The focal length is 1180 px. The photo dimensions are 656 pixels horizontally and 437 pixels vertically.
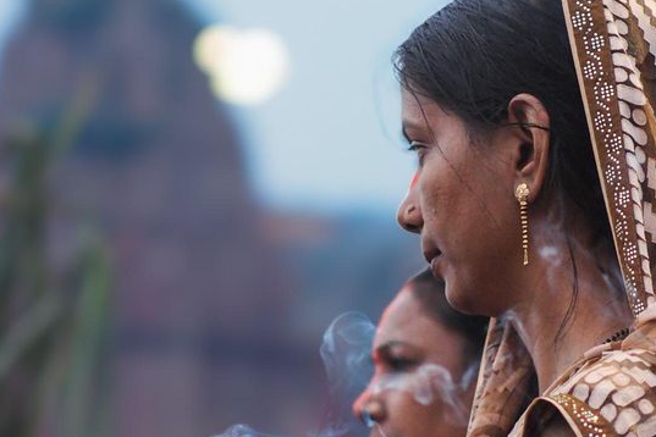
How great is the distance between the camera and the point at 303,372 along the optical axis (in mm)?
13735

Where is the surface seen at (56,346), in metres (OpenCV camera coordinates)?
(-2.17, 1.02, 9.47)

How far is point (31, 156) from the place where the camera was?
939 centimetres

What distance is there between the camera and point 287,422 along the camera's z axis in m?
13.5

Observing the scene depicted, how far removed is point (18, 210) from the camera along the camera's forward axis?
9629 millimetres

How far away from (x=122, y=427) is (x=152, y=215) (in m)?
2.49

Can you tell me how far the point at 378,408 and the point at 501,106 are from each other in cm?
81

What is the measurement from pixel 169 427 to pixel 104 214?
2590mm

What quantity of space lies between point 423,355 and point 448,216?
2.21 ft

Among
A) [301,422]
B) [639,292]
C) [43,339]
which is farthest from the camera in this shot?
[301,422]

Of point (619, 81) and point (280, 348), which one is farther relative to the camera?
point (280, 348)

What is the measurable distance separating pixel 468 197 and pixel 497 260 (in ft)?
0.29

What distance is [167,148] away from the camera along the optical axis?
14.0 m

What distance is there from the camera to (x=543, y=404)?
4.24ft

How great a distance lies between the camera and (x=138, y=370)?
1359 centimetres

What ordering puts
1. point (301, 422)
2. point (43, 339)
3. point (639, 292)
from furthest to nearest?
point (301, 422), point (43, 339), point (639, 292)

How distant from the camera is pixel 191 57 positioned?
1417cm

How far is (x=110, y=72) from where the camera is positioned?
46.2 ft

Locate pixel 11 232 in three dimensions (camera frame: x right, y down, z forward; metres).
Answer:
(-2.61, 0.12, 9.72)

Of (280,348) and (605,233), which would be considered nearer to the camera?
(605,233)

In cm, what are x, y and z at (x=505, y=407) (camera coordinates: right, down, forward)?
(25, 26, 165)

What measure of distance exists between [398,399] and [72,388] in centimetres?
750

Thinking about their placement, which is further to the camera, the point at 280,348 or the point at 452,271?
the point at 280,348
